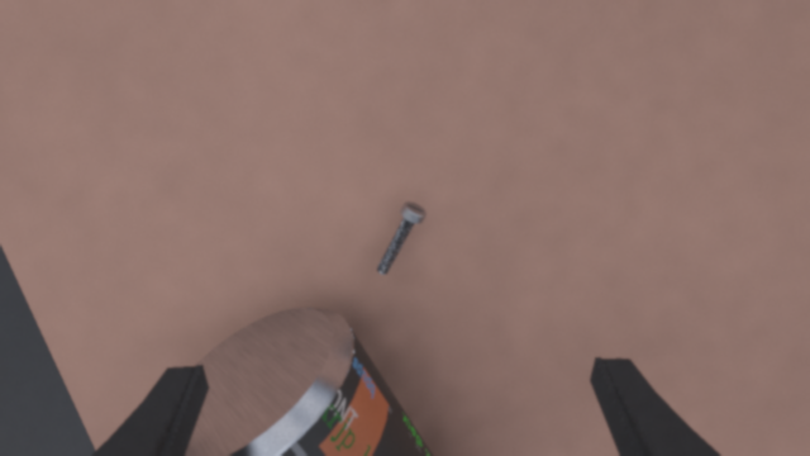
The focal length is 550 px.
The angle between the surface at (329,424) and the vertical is 34 deg.
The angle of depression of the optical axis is 61 deg.
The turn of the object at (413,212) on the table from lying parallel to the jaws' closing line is 64 deg.
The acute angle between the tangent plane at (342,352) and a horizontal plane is 88 deg.
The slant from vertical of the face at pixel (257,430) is 1 deg.
